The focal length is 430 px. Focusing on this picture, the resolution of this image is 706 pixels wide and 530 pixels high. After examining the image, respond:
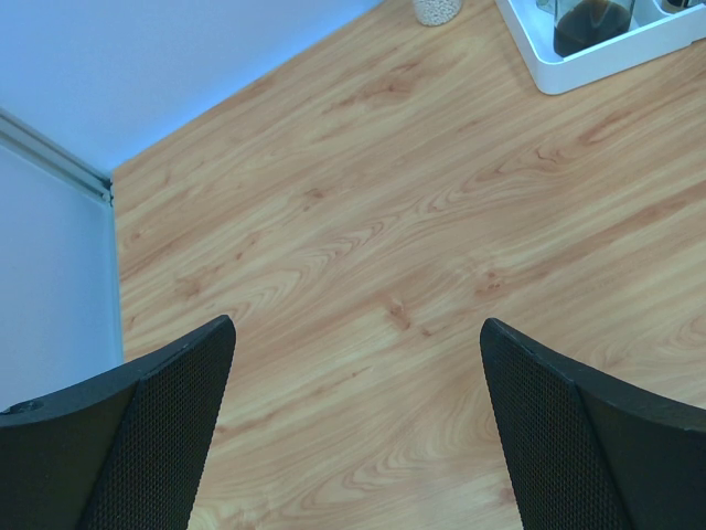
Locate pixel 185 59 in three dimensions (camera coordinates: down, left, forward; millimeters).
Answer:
(-285, 238, 580)

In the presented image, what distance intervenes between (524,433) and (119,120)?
27.36 inches

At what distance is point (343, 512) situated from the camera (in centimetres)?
35.5

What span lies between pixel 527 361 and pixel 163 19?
0.61 meters

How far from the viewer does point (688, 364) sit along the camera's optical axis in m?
0.31

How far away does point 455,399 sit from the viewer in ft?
1.18

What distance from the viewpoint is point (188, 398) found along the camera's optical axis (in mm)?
109

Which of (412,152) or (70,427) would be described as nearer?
(70,427)

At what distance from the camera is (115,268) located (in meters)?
0.59

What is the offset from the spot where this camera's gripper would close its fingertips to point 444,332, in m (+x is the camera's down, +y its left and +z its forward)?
(0.037, -0.075, 0.233)

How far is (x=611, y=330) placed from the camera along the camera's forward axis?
33.5 centimetres

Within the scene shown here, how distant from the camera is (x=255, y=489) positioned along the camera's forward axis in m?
0.39

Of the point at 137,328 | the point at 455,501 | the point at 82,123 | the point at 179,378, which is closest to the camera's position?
the point at 179,378

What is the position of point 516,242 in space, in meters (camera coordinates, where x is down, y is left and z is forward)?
(-0.024, -0.142, 0.389)

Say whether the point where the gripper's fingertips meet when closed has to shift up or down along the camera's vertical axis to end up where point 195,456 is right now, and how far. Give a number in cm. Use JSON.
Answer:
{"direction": "down", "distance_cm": 3.0}

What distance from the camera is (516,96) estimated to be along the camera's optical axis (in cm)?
44.8

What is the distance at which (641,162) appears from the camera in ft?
1.23

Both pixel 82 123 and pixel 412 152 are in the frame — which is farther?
pixel 82 123

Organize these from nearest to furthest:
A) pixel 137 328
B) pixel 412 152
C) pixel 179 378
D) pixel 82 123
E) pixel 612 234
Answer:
1. pixel 179 378
2. pixel 612 234
3. pixel 412 152
4. pixel 137 328
5. pixel 82 123

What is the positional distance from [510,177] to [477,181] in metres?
0.03

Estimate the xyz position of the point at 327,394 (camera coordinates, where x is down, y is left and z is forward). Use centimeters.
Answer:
(11.7, 3.1, 39.9)

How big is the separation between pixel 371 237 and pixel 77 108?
1.524ft

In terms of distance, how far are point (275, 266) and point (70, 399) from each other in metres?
0.40

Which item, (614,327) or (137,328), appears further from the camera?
(137,328)

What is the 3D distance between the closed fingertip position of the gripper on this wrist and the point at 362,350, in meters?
0.26

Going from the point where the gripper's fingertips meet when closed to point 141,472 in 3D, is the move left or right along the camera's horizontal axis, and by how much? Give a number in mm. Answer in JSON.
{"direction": "left", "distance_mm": 43}

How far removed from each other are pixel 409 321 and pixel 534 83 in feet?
0.93
